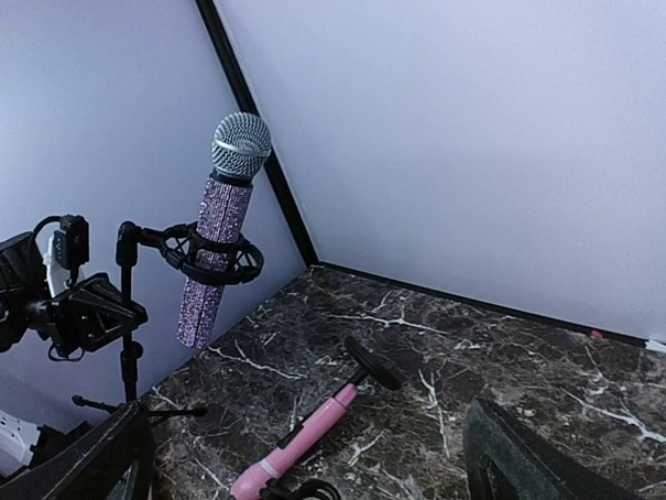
Question: The microphone near (221,225), left or right of the fingertips, and how much? Give it in cm.
Answer: 7.4 left

Question: Quick check: fingertips to the microphone near (221,225), along the approach axis, how far? Give it in cm. Leave out the unit.
Answer: 22.6

